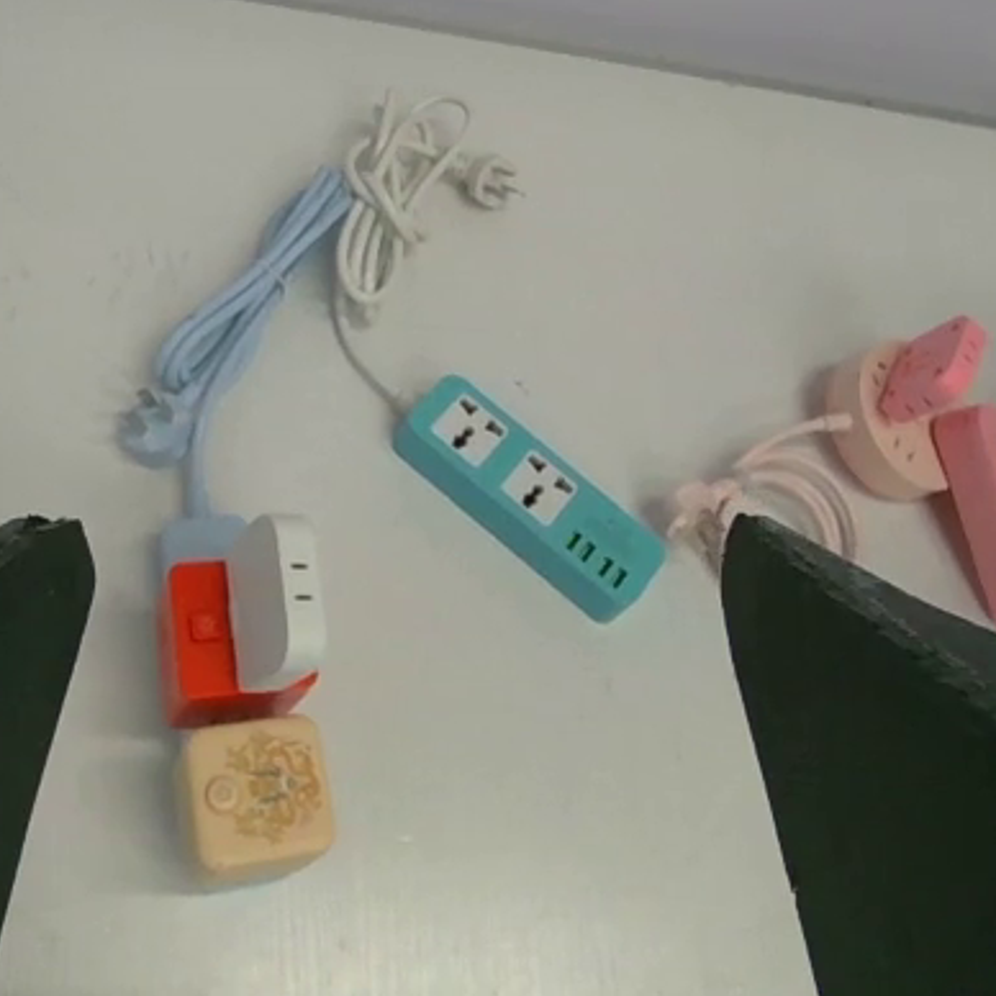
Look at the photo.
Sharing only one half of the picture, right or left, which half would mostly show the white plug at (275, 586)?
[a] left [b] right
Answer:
a
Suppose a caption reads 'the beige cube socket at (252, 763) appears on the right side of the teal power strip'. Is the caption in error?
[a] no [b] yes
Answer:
b
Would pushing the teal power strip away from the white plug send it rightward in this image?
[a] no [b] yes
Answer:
b
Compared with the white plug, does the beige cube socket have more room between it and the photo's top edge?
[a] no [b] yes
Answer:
b
